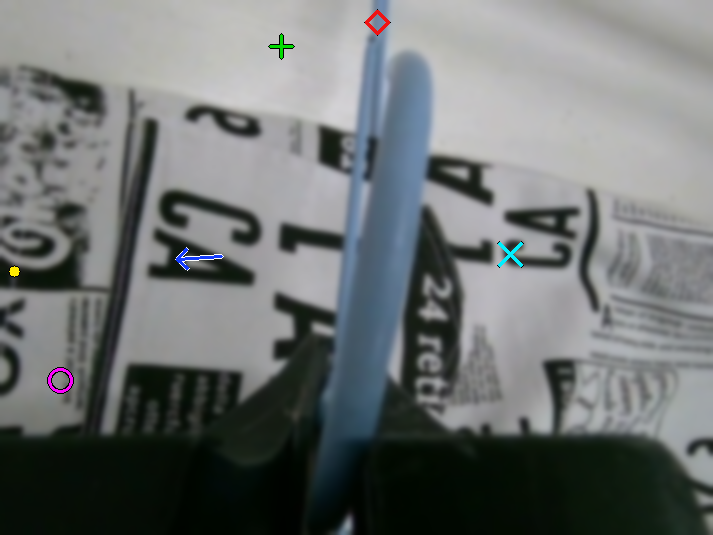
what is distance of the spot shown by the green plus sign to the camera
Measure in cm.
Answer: 24.0
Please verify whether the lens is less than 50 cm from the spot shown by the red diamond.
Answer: Yes.
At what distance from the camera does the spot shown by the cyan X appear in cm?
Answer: 25.7
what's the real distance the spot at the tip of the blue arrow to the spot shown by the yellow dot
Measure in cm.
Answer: 5.5
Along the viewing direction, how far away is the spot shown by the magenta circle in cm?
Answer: 17.9
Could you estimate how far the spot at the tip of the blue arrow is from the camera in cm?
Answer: 20.1
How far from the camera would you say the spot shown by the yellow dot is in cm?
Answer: 18.0
